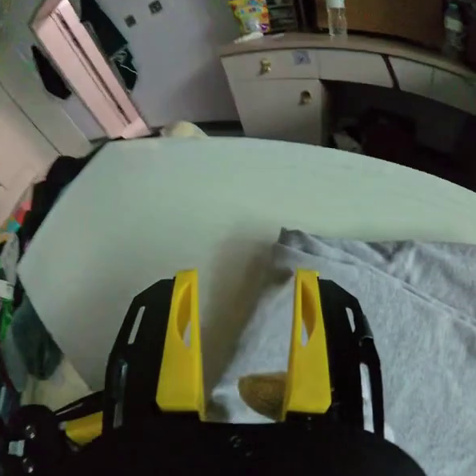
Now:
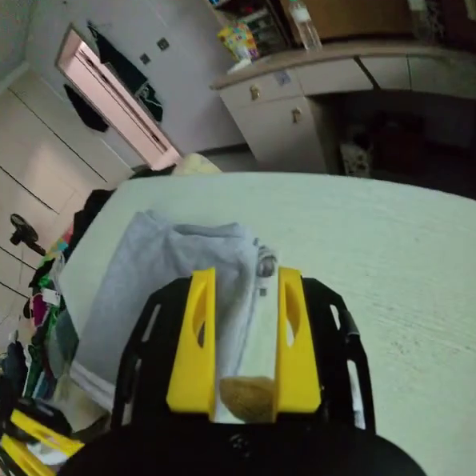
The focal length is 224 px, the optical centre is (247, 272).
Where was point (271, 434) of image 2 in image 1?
on the gripper
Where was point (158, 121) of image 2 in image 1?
[130, 89]
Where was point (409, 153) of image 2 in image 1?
[399, 152]
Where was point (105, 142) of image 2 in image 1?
[64, 110]
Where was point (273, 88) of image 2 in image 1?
[287, 65]
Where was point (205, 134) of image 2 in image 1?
[179, 107]
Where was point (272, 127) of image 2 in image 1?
[271, 106]
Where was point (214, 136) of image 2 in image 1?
[190, 110]
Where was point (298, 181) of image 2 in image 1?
[403, 172]
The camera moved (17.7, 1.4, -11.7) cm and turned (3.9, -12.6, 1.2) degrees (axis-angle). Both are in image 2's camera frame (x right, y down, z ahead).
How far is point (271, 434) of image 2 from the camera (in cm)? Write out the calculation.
Same point in image 1: it moves with the camera, so can't triangulate
Depth by eye ≈ 4.7 cm
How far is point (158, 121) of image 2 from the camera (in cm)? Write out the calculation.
Same point in image 1: (130, 89)
Lens distortion: too large to triangulate
Depth by eye ≈ 200.4 cm
